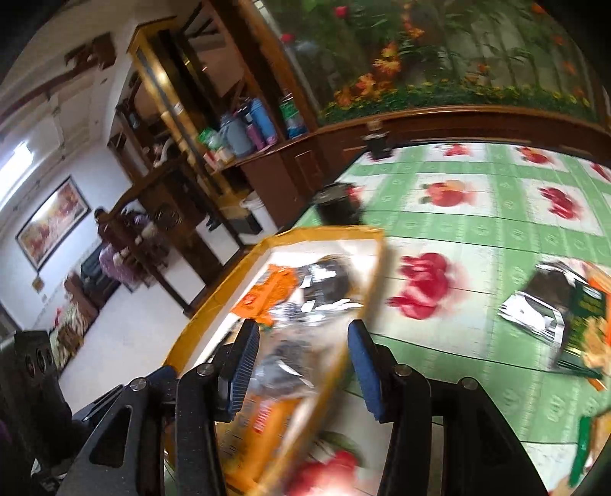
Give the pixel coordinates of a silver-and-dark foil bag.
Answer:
(542, 305)

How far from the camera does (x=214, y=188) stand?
211.9 cm

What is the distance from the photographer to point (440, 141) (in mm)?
438

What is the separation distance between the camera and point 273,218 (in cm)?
187.3

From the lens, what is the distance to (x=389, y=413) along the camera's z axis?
0.064 meters

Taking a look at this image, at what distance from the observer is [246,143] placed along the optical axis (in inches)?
59.73

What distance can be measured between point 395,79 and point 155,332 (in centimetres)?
256.3

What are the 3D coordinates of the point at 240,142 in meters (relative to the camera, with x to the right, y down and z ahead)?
(-0.446, -0.880, 1.511)

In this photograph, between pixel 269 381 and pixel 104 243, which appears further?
pixel 104 243

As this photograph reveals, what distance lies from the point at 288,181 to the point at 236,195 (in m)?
0.779

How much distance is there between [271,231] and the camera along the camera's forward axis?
7.021 feet

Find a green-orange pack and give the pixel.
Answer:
[588,324]

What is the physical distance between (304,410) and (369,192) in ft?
1.192

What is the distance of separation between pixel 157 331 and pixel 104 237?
1577mm

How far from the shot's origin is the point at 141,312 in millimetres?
2193

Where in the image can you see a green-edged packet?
(584, 446)

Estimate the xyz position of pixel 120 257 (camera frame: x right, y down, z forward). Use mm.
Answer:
(-2318, -76, 2332)

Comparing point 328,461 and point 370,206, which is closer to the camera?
point 328,461

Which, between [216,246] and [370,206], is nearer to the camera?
[370,206]

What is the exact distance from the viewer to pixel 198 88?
1.548 meters
